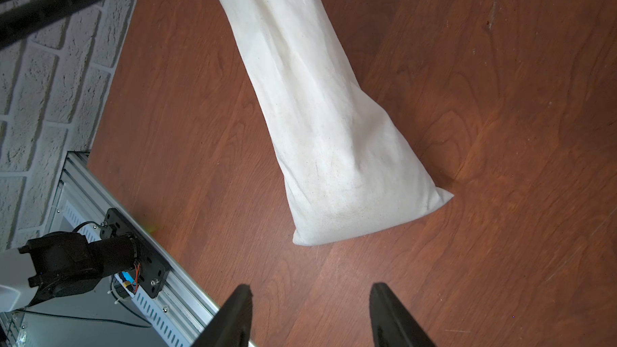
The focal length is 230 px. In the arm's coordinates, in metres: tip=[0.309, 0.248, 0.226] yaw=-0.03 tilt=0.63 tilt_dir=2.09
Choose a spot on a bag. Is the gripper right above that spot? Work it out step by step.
Bag: at (359, 184)
Spot straight below the gripper: (364, 233)
Offset right in the picture ≈ 0.001 m
Offset up in the picture ≈ 0.044 m
Picture right, in the arm's axes = (cos(yaw), sin(yaw)) = (cos(-0.03), sin(-0.03)) = (1.000, -0.030)
Picture up, in the arm's axes = (-sin(yaw), cos(yaw)) = (0.030, 1.000)
Move = offset right · picture right + offset up · picture up = 0.001 · (1.000, -0.030) + 0.044 · (0.030, 1.000) = (0.002, 0.044) m
Target = tip + move = (0.309, 0.248) + (0.002, 0.044) = (0.311, 0.292) m
Length of the move = √(0.002² + 0.044²) = 0.044 m
Lined up (within 0.02 m)? 0.044 ≥ 0.02, so no
